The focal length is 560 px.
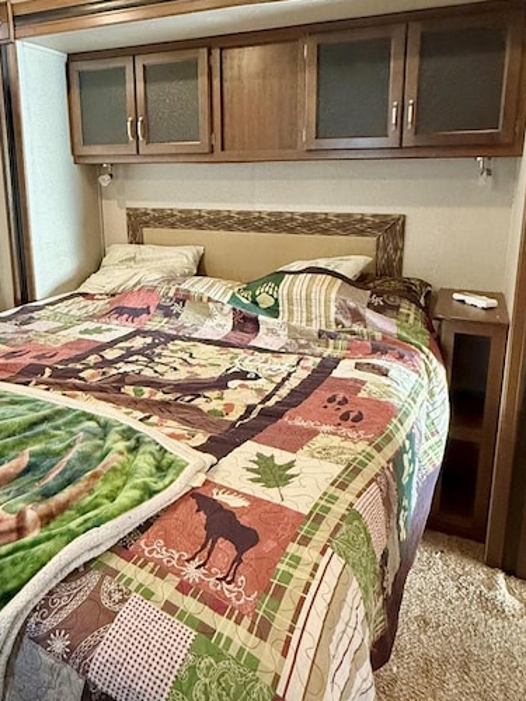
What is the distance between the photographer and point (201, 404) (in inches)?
71.8

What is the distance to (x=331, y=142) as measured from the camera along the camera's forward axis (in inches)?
101

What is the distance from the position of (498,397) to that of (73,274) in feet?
8.15

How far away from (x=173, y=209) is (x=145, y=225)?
23 centimetres

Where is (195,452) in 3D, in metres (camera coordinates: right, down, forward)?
(-0.18, 0.26, 1.47)

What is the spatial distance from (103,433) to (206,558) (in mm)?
556

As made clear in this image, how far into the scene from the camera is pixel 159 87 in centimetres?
289

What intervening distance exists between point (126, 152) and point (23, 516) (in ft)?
7.88

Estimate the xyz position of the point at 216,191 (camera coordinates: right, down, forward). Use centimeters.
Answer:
(-27, -92, 315)

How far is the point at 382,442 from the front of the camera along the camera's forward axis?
161 centimetres

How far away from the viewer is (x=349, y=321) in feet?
7.92

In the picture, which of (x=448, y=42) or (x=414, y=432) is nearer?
(x=414, y=432)

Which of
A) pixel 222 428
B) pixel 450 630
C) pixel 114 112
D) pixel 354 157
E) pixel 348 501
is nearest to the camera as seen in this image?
pixel 348 501

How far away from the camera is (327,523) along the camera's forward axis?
123 cm

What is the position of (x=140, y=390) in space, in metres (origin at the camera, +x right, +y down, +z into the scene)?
(-0.43, 0.13, 1.90)

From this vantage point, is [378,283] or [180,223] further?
[180,223]

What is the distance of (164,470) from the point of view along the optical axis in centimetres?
136

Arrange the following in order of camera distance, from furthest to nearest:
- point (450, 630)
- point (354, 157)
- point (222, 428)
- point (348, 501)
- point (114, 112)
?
point (114, 112)
point (354, 157)
point (450, 630)
point (222, 428)
point (348, 501)

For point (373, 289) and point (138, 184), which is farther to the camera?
point (138, 184)

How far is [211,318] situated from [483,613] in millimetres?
1576

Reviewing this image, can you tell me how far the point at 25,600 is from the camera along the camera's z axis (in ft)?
3.24

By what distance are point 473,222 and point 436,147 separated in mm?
437

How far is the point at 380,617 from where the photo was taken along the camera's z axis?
1.41 m
